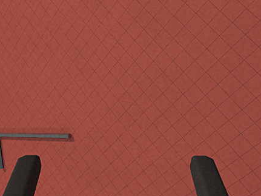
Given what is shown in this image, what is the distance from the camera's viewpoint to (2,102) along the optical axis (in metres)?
0.24

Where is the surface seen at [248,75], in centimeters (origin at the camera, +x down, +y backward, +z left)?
(-1.0, -14.2, -5.5)

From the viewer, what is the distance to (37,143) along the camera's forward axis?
0.22 m

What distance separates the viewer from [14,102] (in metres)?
0.23

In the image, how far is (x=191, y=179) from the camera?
0.529ft

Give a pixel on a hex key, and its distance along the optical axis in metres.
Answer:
(24,135), 0.222 metres

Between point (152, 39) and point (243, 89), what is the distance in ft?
0.18

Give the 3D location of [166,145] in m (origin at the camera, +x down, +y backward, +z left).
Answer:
(0.026, -0.167, -0.020)

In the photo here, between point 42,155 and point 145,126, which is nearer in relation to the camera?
point 145,126

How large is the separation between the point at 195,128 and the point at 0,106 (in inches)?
6.44

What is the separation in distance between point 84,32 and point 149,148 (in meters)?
0.08

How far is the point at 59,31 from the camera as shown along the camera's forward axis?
19.8cm

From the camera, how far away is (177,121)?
0.16m

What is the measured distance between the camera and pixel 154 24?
0.16m

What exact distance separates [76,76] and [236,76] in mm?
100

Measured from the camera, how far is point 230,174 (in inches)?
5.92
